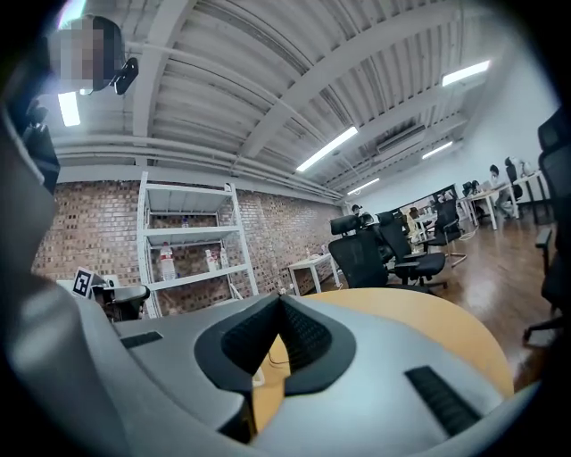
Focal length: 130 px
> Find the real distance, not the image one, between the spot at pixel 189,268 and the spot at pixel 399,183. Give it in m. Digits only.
5.53
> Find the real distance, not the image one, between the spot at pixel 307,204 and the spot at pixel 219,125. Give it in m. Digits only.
2.69
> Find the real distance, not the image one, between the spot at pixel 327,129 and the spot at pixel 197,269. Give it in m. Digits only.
3.05
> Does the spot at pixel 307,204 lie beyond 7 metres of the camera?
No
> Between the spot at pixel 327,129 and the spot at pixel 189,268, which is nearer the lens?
spot at pixel 189,268
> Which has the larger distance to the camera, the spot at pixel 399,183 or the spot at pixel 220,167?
spot at pixel 399,183
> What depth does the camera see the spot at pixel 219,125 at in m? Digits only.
1.53
